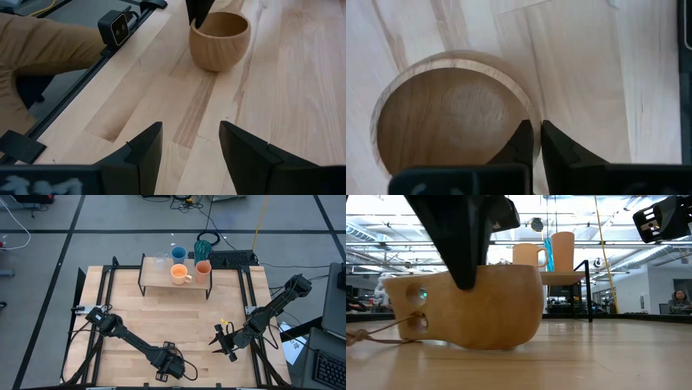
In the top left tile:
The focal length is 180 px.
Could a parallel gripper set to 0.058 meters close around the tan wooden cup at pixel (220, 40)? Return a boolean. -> False
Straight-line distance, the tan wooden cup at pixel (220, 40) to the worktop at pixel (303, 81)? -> Around 0.17 meters.
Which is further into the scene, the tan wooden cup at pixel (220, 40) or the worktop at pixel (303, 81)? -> The worktop.
